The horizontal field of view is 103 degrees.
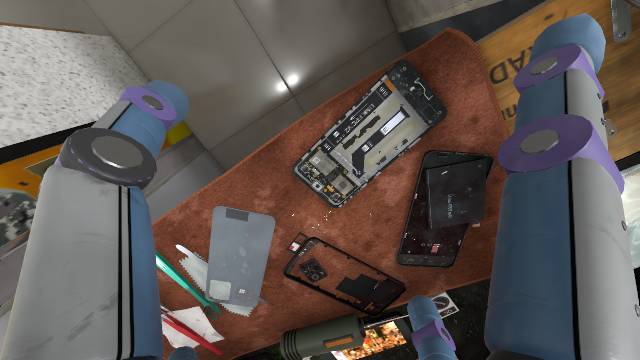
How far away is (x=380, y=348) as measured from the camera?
41.2 centimetres

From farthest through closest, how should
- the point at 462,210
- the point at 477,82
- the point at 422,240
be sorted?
the point at 422,240 > the point at 462,210 > the point at 477,82

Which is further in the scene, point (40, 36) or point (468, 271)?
point (40, 36)

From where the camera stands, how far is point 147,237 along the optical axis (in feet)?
0.213

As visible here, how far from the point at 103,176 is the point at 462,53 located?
27.4 cm

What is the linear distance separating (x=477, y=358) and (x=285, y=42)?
946 mm

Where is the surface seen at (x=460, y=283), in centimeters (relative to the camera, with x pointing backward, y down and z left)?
(-35.8, 14.5, -19.6)

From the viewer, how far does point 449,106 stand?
10.00 inches

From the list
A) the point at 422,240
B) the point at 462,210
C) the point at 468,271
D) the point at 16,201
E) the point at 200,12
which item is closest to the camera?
the point at 462,210

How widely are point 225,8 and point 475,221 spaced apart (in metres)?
0.913

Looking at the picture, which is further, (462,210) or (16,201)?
(16,201)

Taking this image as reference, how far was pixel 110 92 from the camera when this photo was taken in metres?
0.719

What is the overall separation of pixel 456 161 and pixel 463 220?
75 mm

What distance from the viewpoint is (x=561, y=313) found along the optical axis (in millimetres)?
45

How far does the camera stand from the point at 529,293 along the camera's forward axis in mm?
49

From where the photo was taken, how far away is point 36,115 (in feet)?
1.707

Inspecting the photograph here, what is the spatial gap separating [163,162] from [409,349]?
78.3 centimetres

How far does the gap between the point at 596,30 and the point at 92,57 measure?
1.015 m

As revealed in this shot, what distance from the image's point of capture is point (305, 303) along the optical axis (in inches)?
14.71

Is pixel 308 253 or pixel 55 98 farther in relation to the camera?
pixel 55 98

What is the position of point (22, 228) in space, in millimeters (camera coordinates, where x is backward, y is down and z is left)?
(-419, 79, 486)

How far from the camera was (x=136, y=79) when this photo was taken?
84.2cm

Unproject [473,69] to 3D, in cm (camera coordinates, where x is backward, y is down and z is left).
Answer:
(-23.6, -10.2, -14.1)
